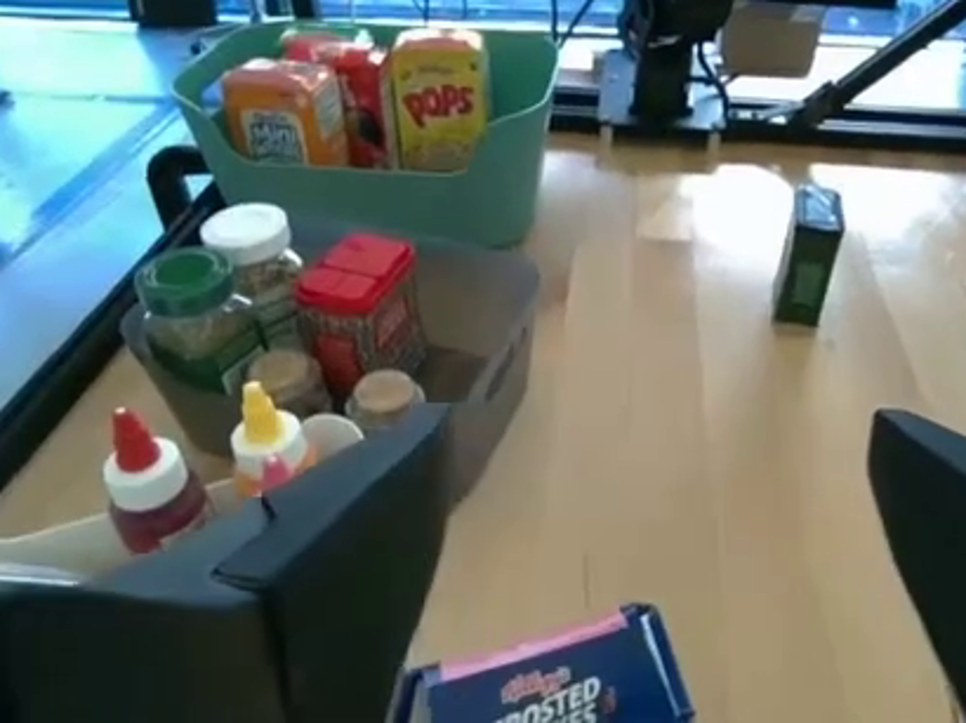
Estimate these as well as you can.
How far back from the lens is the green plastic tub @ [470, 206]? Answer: 56.1cm
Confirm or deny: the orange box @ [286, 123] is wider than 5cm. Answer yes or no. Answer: yes
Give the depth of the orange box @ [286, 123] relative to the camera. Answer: 55.2cm
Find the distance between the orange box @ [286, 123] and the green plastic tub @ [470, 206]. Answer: 14.6cm
